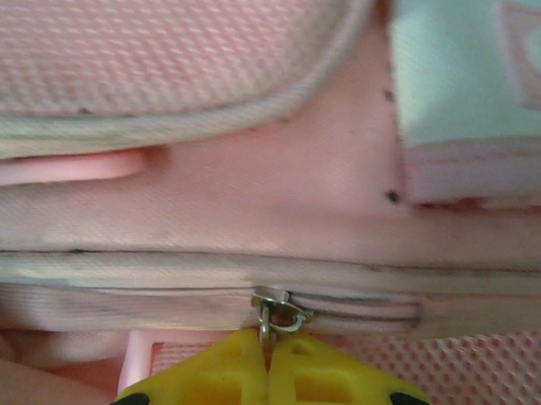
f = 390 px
How far apart, point to point, are the spot at pixel column 313, row 291 and the spot at pixel column 211, row 364? I need it in millimeters.
25
camera distance: the spot at pixel column 72, row 30 less than the spot at pixel column 433, row 393? (yes/no)
yes
What's the range from the camera to the spot at pixel column 313, row 291? I need it in millimeters.
82
Tell me the distance from the viewpoint to the spot at pixel column 382, row 47. I need it in millimeters.
83
